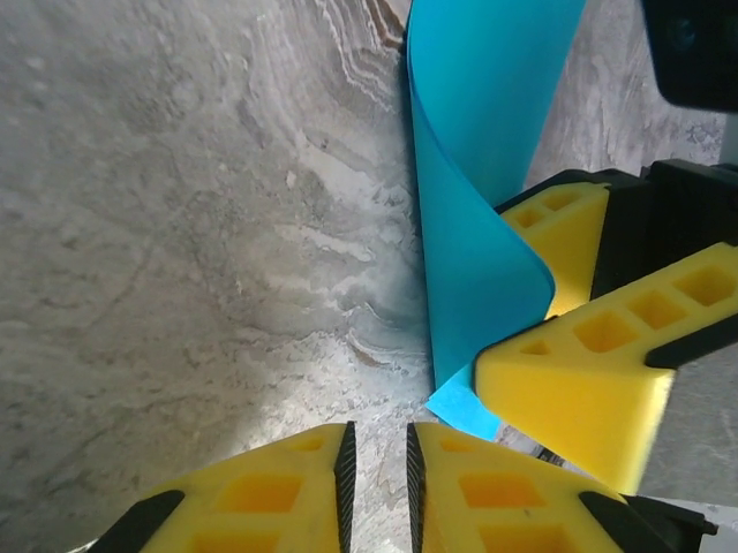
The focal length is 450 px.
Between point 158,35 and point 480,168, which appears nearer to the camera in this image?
point 158,35

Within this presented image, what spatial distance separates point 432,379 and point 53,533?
12.3cm

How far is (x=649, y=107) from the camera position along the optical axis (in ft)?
1.182

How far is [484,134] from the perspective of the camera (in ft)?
0.460

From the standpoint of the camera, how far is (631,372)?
0.086 meters

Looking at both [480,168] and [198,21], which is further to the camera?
[480,168]

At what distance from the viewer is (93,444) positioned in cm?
6.8

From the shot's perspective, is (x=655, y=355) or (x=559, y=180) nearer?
(x=655, y=355)

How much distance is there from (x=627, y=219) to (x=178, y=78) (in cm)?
13.3

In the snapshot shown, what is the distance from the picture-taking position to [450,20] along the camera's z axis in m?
0.108

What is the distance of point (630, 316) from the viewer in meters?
0.097

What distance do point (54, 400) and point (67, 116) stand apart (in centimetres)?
3.8

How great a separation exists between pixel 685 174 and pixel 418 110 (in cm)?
8.7

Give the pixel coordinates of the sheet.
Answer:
(473, 173)

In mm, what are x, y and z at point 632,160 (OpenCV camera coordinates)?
(213, -96, 371)

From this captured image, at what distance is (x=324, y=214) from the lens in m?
0.094

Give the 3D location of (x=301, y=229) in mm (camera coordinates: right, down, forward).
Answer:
(-14, -9, 90)

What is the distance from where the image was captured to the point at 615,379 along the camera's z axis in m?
0.087
